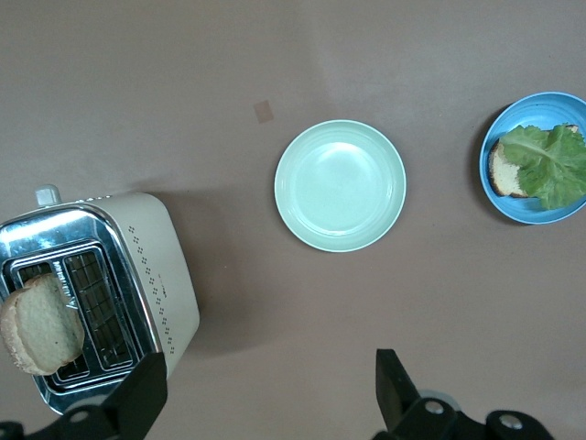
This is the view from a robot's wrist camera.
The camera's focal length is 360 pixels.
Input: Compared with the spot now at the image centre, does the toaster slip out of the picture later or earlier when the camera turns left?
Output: later
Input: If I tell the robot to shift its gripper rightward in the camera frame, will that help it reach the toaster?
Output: no
